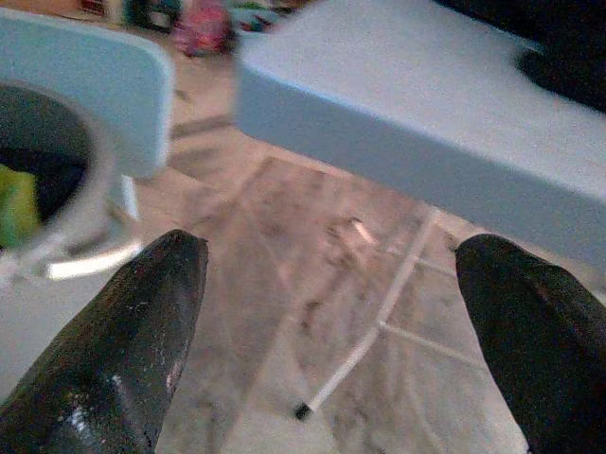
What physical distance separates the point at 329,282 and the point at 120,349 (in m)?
1.014

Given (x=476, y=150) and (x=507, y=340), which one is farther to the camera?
(x=476, y=150)

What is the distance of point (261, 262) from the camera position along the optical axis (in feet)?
3.499

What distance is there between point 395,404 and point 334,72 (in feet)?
2.738

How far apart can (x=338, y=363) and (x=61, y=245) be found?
0.731 m

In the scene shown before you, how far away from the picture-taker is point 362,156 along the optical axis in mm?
223

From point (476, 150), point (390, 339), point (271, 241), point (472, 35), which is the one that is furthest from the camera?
point (271, 241)

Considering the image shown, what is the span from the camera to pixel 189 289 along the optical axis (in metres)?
0.086

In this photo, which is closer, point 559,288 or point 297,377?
point 559,288

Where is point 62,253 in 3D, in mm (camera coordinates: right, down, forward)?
(-201, 24, 318)

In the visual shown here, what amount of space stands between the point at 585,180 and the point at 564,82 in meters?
0.114

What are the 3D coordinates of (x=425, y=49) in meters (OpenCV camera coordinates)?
(0.093, -0.133, 0.288)

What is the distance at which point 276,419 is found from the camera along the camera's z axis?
2.673 ft

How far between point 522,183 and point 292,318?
32.39 inches

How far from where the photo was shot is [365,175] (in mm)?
229

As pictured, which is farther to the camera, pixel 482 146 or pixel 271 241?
pixel 271 241

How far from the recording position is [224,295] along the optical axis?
97.9 cm

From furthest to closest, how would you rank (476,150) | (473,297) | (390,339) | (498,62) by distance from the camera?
(390,339)
(498,62)
(476,150)
(473,297)

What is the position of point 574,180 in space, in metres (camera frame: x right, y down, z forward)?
(0.139, -0.023, 0.194)

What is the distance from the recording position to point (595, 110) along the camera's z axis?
0.267 meters

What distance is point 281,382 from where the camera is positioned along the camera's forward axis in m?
0.863

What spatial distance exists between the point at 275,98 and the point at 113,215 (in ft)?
0.907

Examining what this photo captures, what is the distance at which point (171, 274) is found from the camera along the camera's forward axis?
75 mm
